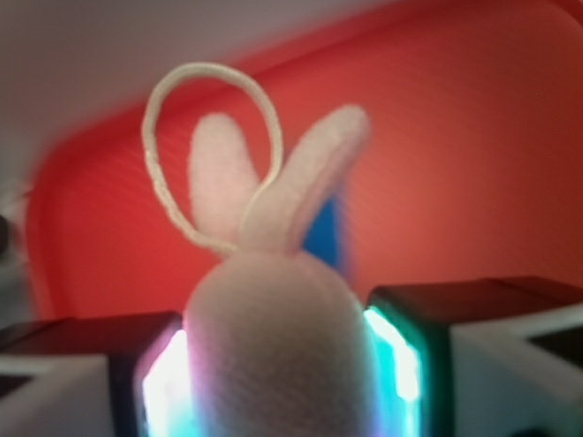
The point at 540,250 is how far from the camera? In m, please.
It's 0.153m away.
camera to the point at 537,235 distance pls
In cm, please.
Around 15.4cm.
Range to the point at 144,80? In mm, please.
Roughly 168mm from the viewpoint.
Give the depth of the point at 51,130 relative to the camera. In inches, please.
Depth: 6.9in.
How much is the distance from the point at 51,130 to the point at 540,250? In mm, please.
The distance is about 281mm.
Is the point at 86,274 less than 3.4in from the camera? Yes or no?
No.
